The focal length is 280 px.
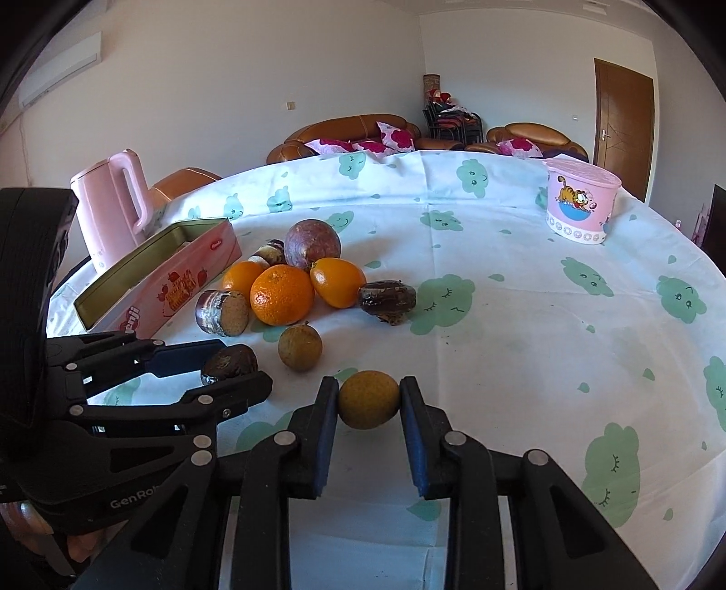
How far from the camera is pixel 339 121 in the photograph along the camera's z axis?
2360mm

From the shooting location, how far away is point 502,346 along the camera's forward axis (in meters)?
0.155

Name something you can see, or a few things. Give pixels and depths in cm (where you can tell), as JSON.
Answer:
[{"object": "small yellow-brown fruit", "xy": [369, 398], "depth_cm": 10.4}, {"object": "pink kettle", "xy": [113, 209]}, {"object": "pink cartoon cup", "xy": [580, 207], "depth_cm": 21.9}]

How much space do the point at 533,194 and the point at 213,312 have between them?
40.5 centimetres

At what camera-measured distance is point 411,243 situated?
26.2 centimetres

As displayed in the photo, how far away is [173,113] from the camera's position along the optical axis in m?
1.363

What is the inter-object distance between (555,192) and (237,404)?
35.3cm

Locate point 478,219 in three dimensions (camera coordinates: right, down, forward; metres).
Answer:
(0.130, -0.108, 0.294)

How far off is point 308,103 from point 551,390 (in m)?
3.075

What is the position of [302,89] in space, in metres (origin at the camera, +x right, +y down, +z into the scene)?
(-0.635, -2.240, 2.075)

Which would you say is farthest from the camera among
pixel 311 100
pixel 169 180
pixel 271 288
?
pixel 311 100

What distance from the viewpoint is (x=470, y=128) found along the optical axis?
2.938 m

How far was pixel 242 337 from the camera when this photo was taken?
0.618 ft

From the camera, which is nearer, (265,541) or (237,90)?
(265,541)

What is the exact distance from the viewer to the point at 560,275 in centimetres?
20.3

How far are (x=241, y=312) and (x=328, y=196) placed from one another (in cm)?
25.1

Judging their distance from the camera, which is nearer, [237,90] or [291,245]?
[291,245]

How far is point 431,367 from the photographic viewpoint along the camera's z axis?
152mm
